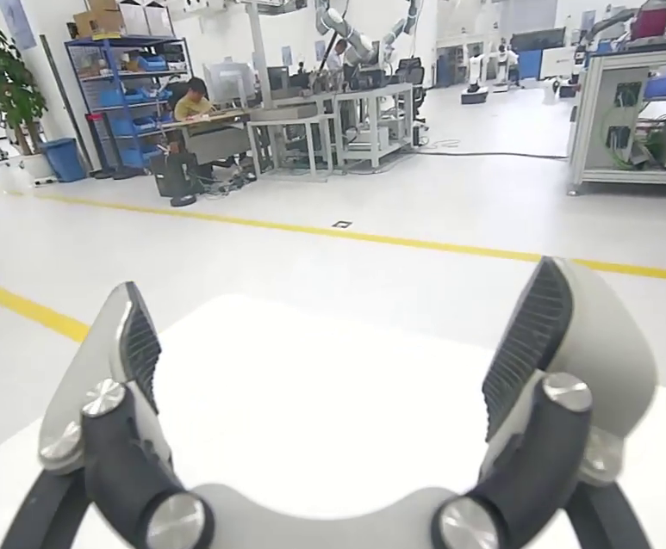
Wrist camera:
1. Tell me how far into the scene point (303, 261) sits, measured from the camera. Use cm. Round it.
About 235 cm
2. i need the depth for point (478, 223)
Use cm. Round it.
About 259 cm
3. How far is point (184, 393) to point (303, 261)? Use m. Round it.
About 1.87 m
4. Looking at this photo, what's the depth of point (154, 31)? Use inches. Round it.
About 183 in
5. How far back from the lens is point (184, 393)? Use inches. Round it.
About 19 in
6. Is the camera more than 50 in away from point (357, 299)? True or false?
True
